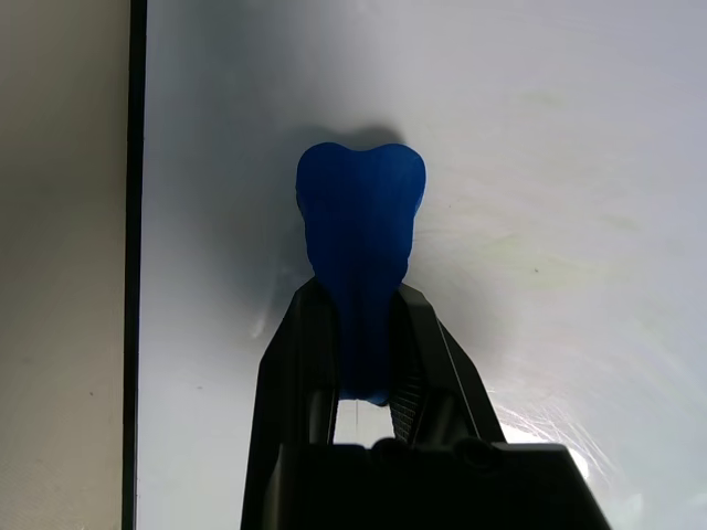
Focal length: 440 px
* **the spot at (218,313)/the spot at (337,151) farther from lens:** the spot at (218,313)
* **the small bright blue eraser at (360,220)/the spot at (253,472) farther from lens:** the small bright blue eraser at (360,220)
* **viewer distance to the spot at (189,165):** 145 mm
